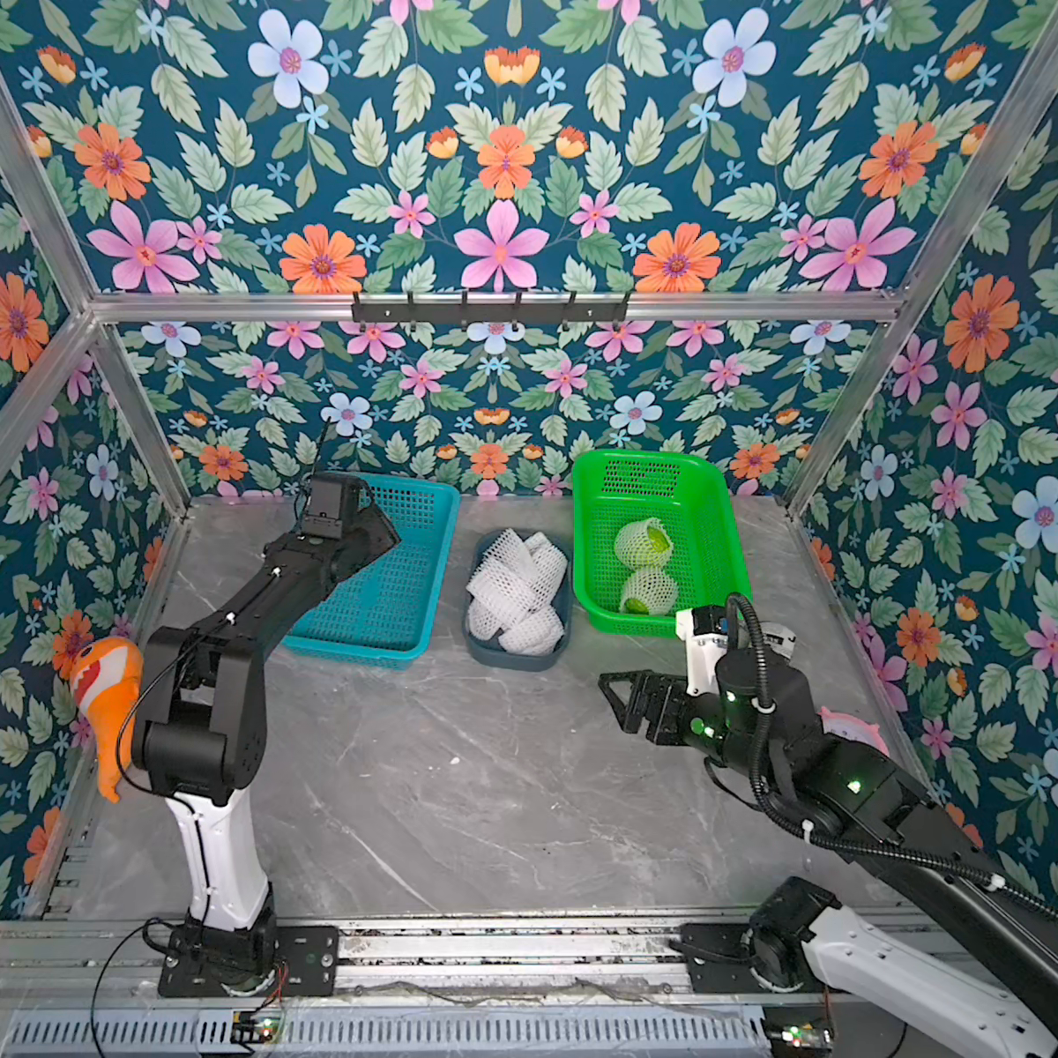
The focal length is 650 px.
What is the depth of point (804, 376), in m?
1.060
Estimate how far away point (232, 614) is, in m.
0.577
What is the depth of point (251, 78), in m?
0.736
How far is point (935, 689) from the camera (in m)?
0.930
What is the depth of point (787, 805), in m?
0.519
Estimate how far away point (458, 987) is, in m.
0.740
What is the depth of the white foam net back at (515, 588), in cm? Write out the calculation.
Opposite edges: (513, 648), (517, 529)
Physical span ~ 19.9 cm
Span in the image = sqrt((517 - 513)**2 + (648 - 529)**2) = 119 px
Depth = focal length * physical span / span in the image = 650 * 19.9 / 119 = 108.7 cm
